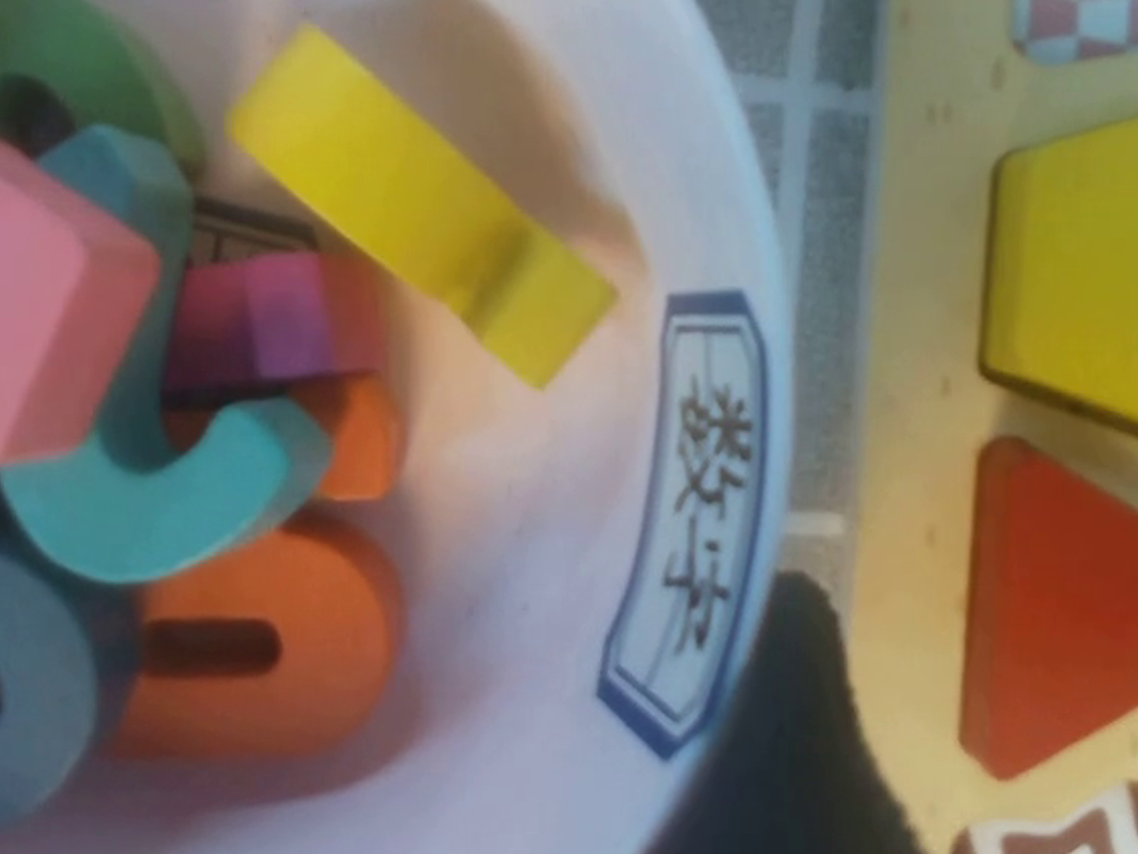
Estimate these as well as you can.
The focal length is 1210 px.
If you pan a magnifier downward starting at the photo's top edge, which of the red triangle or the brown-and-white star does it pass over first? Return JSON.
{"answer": "the red triangle"}

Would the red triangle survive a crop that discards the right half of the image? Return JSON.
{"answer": "no"}

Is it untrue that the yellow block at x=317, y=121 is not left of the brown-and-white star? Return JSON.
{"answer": "yes"}

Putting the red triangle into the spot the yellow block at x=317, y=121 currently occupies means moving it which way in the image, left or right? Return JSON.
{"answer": "left"}

